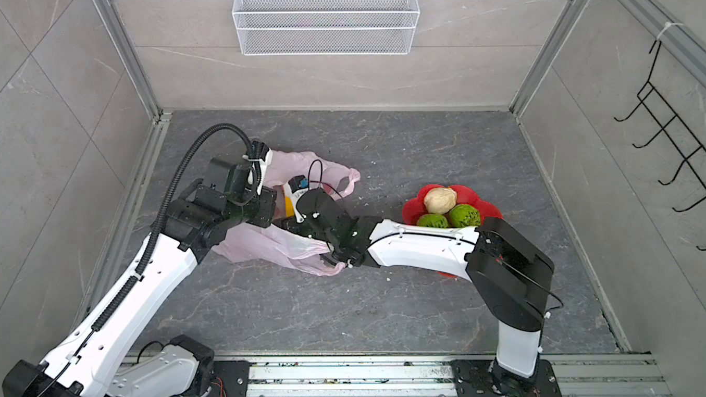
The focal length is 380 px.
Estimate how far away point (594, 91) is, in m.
0.939
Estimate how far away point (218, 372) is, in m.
0.754
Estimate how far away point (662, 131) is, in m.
0.752
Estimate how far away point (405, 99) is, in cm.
124.2
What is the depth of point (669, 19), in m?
0.725
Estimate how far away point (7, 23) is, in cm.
68.6
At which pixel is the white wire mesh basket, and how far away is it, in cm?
(262, 26), 95.5 cm
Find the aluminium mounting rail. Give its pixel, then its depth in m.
(276, 383), 0.762 m
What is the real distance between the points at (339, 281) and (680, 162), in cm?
71.1
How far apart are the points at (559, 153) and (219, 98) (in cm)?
104.6
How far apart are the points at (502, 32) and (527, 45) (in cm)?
10.0
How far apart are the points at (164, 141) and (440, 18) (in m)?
0.875
